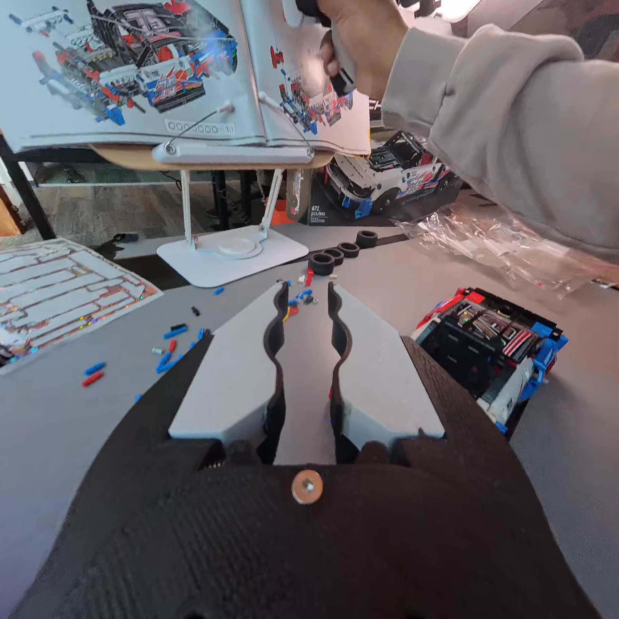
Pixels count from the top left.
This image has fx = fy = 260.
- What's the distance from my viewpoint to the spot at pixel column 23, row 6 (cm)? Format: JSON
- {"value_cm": 21.8}
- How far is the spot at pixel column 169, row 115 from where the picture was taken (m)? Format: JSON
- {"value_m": 0.280}
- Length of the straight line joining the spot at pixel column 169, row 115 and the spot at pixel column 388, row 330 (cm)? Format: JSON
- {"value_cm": 33.7}
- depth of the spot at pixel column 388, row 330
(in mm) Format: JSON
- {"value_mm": 97}
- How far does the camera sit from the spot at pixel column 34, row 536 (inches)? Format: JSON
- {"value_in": 5.9}
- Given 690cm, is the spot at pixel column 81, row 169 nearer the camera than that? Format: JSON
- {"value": true}
